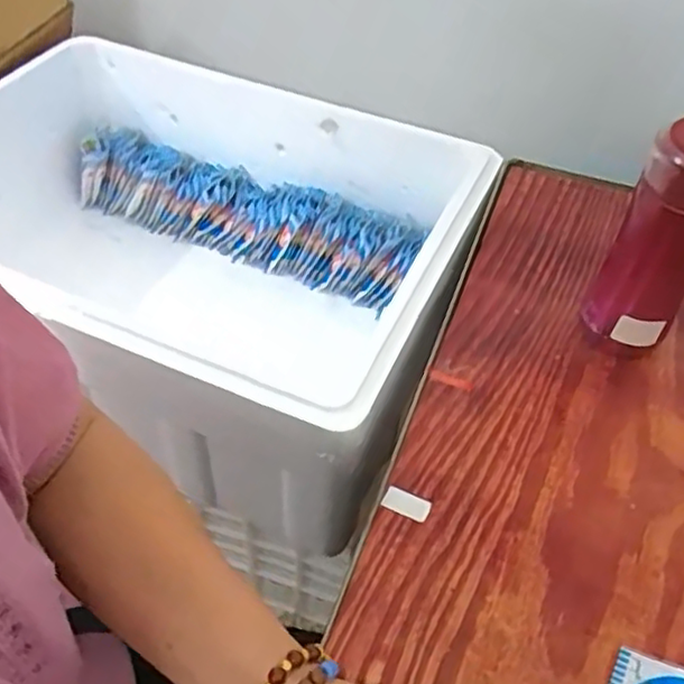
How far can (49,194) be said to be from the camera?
37.17 inches

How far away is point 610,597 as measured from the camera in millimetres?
444

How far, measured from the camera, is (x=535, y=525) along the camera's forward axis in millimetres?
478

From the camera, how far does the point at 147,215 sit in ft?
3.097

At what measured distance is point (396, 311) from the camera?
2.809 feet

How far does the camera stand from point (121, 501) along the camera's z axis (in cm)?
34.9

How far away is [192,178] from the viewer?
0.895 meters

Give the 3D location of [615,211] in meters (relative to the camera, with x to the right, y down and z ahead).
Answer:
(0.275, -0.131, 0.713)

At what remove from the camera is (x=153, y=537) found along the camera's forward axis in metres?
0.340

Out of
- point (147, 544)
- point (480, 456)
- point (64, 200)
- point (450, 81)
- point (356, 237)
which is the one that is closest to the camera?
point (147, 544)

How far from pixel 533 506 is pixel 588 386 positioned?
0.132 meters

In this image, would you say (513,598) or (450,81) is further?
(450,81)

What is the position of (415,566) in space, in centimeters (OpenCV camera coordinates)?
(4.9, 14.9, 45.5)

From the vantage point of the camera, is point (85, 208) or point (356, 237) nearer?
point (356, 237)

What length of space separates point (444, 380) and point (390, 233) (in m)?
0.312

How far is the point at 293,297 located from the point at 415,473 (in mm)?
462

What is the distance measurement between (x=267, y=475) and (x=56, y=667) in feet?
0.943

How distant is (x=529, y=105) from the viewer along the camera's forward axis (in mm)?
1192

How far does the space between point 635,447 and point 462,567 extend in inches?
6.87

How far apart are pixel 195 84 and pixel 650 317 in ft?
1.994

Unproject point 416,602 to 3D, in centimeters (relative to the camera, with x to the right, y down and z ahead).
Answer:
(4.8, 16.8, 44.0)

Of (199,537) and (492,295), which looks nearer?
(199,537)

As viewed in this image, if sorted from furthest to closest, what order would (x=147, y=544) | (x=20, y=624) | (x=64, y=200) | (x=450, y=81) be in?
1. (x=450, y=81)
2. (x=64, y=200)
3. (x=147, y=544)
4. (x=20, y=624)
